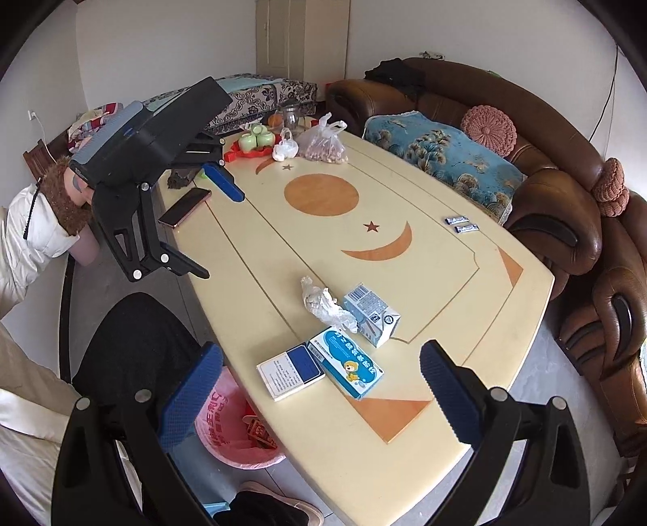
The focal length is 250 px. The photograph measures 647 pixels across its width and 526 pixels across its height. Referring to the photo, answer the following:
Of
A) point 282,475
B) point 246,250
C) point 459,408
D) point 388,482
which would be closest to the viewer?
point 459,408

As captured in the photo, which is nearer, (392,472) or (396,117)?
(392,472)

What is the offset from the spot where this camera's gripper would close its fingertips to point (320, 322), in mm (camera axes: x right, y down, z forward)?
(-1, 47, 291)

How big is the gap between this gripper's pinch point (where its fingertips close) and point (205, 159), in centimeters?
20.5

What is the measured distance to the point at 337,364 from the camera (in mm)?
336

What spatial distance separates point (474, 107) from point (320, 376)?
5.498 feet

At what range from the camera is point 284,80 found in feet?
5.693

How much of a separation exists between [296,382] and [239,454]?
358 millimetres

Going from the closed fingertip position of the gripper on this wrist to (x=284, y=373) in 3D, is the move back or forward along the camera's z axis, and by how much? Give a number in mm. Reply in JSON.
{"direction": "forward", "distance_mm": 212}

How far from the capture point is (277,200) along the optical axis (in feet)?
2.059

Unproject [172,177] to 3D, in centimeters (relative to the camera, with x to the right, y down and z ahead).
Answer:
(-48.2, -31.2, 66.6)

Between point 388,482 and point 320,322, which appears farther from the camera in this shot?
point 320,322

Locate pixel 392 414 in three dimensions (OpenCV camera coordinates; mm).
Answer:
(109, 213, 323)

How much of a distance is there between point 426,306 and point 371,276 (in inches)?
4.88

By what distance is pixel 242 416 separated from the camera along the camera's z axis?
65.2 cm

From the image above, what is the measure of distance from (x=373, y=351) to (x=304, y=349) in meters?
0.115

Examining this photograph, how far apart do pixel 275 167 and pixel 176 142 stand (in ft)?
2.292

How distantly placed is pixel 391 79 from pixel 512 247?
4.880 feet

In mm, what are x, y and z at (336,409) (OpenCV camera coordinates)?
(24, 201, 330)

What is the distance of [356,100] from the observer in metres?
1.287

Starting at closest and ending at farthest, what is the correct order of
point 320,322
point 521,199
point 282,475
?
1. point 320,322
2. point 282,475
3. point 521,199

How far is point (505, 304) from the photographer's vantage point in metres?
0.443

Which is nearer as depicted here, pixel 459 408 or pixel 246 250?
pixel 459 408

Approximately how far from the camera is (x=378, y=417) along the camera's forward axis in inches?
12.60

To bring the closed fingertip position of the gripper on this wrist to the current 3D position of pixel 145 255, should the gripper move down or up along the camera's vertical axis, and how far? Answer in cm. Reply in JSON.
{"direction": "up", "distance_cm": 5.1}

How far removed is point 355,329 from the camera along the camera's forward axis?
1.228 feet

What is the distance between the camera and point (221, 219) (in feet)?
1.903
